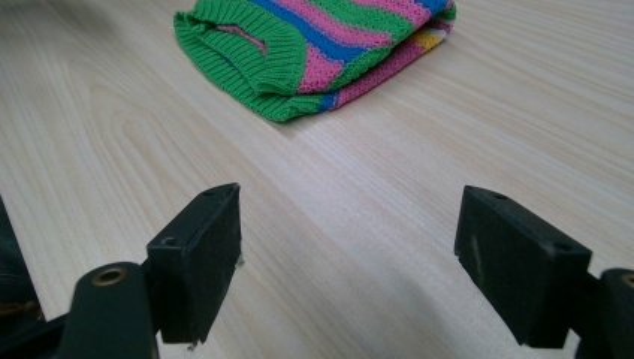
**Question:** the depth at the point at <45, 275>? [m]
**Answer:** ~0.142 m

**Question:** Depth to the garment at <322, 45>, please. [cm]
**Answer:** ~19.0 cm

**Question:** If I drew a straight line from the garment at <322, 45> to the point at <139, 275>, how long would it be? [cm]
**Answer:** ~16.5 cm

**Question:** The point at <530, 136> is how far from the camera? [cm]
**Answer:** ~15.8 cm

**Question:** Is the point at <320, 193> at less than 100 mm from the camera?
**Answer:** no

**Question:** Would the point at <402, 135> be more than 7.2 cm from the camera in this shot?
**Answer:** yes

